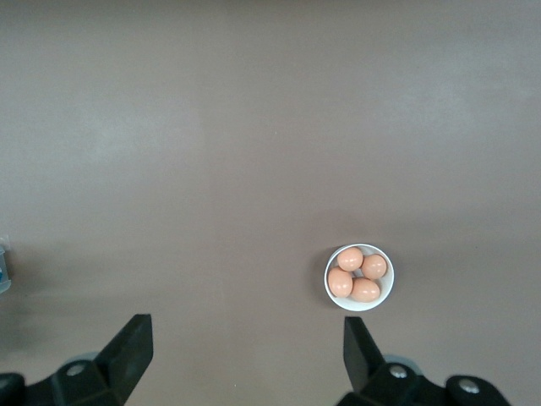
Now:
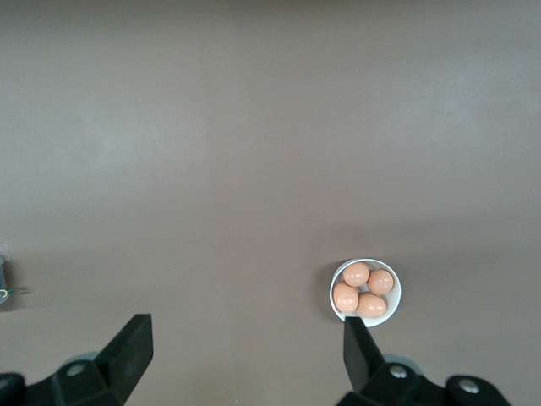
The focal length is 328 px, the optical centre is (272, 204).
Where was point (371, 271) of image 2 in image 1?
[365, 256]
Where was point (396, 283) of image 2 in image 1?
[389, 268]
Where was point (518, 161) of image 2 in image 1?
[509, 148]
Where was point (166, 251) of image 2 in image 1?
[164, 239]
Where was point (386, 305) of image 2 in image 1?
[380, 289]
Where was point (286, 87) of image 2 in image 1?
[280, 76]
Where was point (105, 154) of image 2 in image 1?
[102, 144]
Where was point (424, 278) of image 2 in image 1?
[418, 263]
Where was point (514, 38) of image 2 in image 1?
[504, 25]
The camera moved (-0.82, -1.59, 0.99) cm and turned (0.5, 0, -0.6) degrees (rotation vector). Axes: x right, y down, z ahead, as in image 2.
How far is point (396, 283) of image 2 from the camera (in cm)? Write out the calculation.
In image 1: (389, 268)
Lens distortion: small
Without the rotation = (389, 268) rotated by (-0.5, 0, 0.6) degrees = (389, 272)
Shift in y = 272 − 283 = -11 px
Pixels from centre = 272 − 204 = 68 px
Depth = (focal length × move down − pixels from centre × move ahead) ÷ shift = (328 × (-1.59) − 68 × 0.99) ÷ (-11) = (-521.52 − 67.32) ÷ (-11) = -588.84 ÷ (-11) = 53.5 cm
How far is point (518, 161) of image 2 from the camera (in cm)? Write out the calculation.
In image 1: (509, 148)
Lens distortion: small
Without the rotation = (509, 148) rotated by (-0.5, 0, 0.6) degrees = (509, 153)
Shift in x = 509 − 518 = -9 px, too small to triangulate
Depth ≈ 55.4 cm
